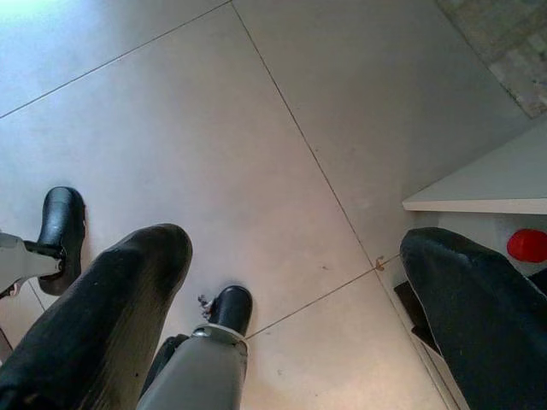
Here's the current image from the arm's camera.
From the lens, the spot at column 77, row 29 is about 676 mm away.
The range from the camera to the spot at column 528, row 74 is 691 mm.
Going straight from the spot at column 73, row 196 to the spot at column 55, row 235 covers 82 mm.
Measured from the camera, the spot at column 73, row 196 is 645 mm away.
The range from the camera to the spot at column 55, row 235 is 600 mm.
